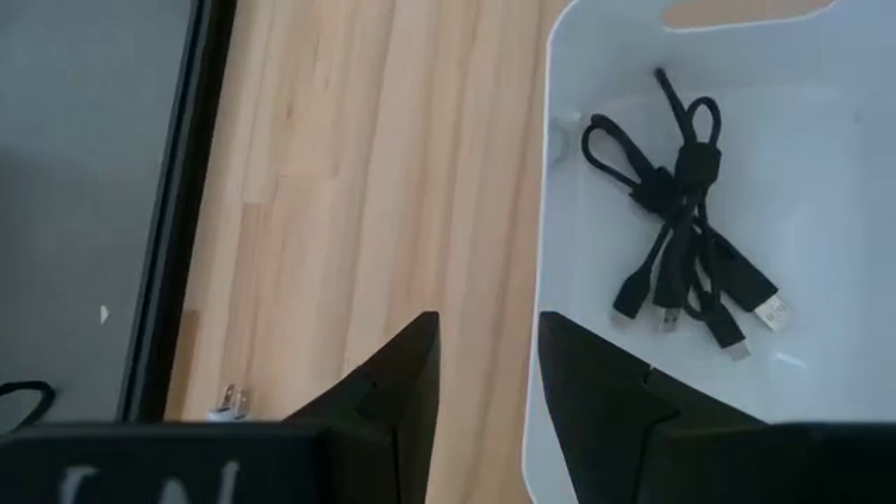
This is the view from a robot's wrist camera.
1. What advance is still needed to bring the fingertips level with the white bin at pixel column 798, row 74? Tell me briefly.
About 0.119 metres.
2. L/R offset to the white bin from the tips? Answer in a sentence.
That's 0.144 metres right.
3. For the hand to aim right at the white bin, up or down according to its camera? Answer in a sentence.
Move up in the image.
